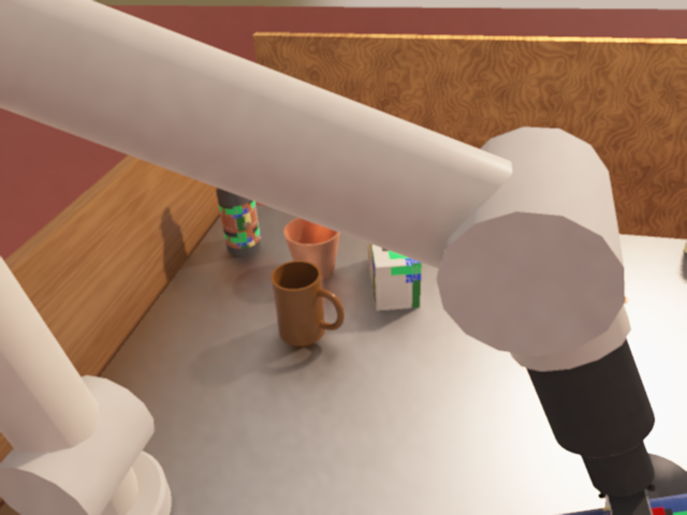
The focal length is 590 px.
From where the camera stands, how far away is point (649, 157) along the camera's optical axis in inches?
45.36

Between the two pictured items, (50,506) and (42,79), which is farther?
(50,506)

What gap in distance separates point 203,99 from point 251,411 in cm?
49.1

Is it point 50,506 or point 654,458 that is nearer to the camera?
point 50,506

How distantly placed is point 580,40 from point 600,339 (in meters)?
0.90

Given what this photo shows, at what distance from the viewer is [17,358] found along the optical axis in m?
0.46

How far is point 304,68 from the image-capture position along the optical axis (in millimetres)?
1206

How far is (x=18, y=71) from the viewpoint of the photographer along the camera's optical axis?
11.91 inches

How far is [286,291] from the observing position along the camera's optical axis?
75.1 centimetres

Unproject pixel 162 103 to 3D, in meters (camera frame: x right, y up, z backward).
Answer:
(-0.092, 0.079, -0.303)

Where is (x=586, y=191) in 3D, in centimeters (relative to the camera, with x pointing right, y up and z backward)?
(12.8, 3.5, -31.3)

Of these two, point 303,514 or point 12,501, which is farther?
point 303,514

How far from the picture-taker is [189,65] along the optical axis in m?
0.31

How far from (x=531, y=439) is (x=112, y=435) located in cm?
44.1

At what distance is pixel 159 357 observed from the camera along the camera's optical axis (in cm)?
79.7

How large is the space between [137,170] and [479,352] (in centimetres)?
54.0

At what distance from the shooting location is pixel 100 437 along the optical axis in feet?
1.71
